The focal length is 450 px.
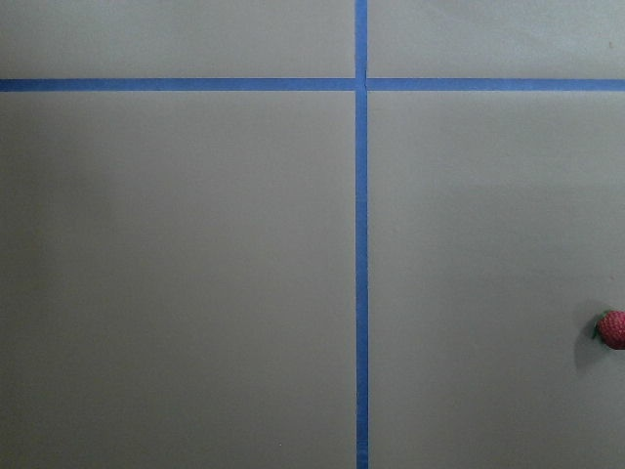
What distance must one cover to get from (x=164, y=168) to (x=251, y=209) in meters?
0.076

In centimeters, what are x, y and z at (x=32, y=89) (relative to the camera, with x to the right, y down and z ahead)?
(-22.2, -11.7, 35.8)

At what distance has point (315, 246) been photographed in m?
0.365

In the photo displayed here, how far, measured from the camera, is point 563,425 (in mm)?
372

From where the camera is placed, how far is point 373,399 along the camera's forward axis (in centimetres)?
36.9

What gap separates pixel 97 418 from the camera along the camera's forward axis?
1.201 feet

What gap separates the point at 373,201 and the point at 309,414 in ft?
0.591

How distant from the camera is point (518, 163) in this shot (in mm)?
366

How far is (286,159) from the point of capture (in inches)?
14.29

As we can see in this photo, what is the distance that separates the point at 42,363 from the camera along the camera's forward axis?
0.364 metres

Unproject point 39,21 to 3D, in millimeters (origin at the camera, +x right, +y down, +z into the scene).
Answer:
(-216, -170, 357)

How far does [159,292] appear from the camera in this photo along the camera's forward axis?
36.4cm

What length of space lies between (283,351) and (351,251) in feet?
0.319

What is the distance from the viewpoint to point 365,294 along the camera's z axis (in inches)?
14.45

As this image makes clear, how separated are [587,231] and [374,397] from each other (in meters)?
0.219

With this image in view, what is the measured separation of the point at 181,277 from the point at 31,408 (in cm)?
16.1

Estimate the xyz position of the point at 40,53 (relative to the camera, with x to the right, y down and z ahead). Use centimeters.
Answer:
(-21.5, -14.6, 35.7)

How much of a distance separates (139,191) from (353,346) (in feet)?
0.695
